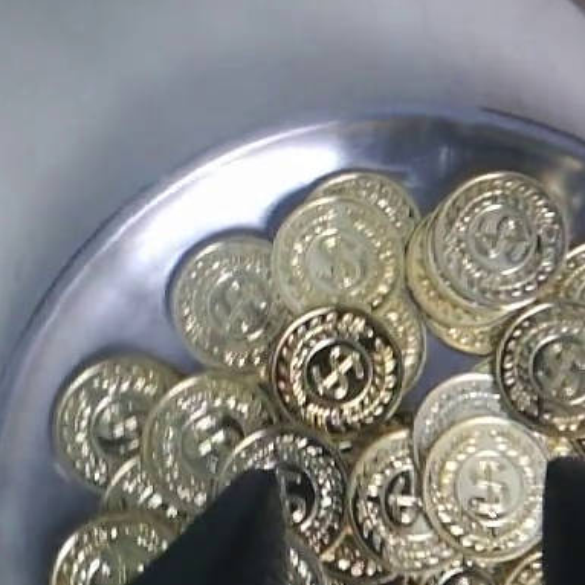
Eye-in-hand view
The coin at pixel column 104, row 404 should sit in the middle of the final image. Trimming is not allowed, only adding canvas: which side, right or left?
left
If the hand sits mid-frame, which side of it, left or right, has more room to spare because of the coin at pixel column 104, row 404?
right
